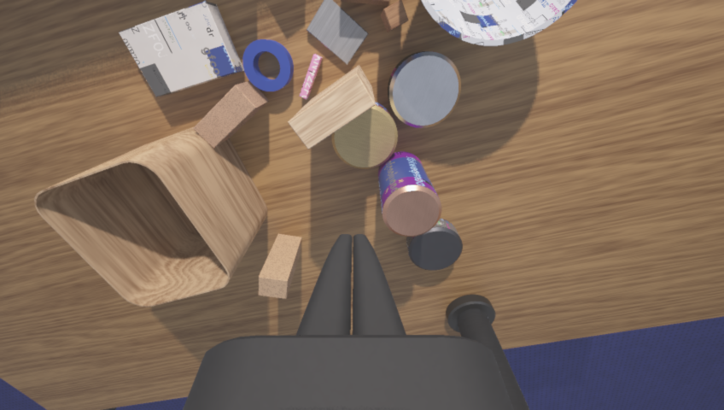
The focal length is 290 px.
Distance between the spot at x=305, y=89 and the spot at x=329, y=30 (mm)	71 mm
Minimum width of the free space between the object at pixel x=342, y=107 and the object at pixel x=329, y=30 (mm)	8 mm
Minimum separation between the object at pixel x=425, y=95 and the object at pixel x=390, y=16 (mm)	33 mm
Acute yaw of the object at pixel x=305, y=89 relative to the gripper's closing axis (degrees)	66°
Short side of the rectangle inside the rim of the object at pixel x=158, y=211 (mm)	140 mm
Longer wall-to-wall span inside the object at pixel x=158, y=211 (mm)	162 mm
